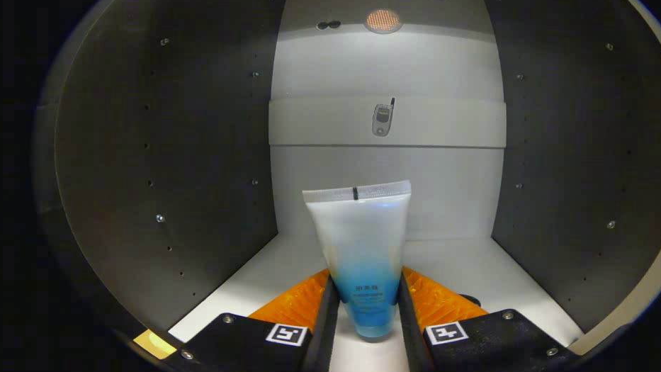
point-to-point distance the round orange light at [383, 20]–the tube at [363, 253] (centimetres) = 35.0
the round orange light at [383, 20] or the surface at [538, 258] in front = surface at [538, 258]
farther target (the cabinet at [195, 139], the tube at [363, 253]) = cabinet
